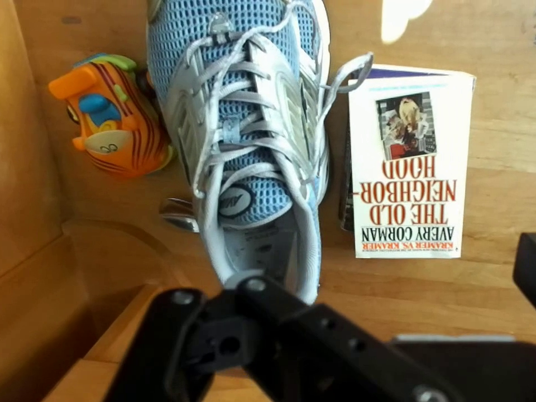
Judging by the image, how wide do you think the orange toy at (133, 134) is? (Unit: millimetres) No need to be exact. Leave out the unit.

72

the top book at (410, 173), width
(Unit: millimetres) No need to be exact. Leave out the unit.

107

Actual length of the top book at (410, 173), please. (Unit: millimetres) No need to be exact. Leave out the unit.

184

